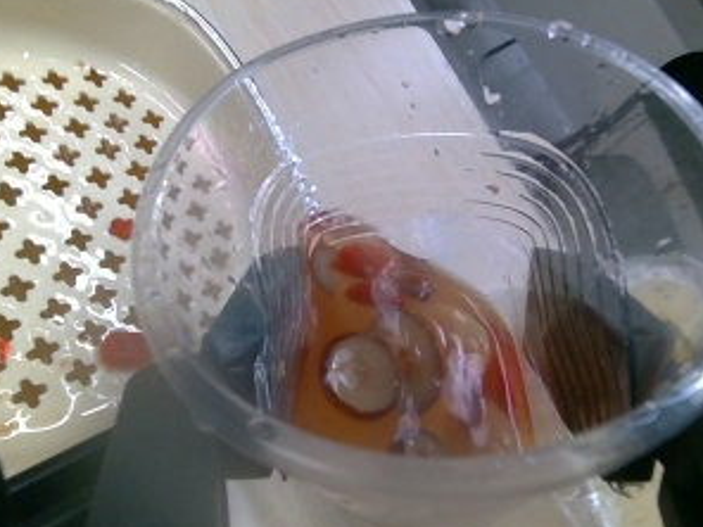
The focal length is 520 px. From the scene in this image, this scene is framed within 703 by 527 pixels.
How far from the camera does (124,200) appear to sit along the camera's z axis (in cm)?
17.2

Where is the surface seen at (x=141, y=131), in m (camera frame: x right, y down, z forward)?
(-0.073, -0.046, 0.181)

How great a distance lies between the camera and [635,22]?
1296mm

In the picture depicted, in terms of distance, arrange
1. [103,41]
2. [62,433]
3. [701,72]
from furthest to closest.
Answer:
[701,72]
[103,41]
[62,433]

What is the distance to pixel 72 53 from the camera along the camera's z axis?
0.176m

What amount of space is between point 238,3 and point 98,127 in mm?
250

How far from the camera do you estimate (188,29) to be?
17.7 cm

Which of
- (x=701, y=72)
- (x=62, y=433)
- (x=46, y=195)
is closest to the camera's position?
(x=62, y=433)

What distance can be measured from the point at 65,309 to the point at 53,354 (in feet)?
0.044

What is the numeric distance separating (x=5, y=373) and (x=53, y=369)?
0.010 meters

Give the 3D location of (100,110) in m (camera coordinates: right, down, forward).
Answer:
(-0.085, -0.052, 0.177)

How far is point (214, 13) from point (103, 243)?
10.36 inches

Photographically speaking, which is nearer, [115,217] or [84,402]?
[84,402]

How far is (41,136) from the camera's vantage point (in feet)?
0.537

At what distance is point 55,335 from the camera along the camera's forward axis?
144mm

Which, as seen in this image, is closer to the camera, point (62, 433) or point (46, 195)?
point (62, 433)

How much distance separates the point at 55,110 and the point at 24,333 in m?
0.075

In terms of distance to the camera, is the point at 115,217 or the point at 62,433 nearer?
the point at 62,433

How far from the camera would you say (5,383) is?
0.134 m

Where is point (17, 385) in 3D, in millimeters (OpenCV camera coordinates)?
(-85, 31, 135)

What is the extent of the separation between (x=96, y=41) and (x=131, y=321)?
9.9 centimetres

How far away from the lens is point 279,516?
0.259 meters

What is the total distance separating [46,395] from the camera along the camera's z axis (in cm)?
13.7
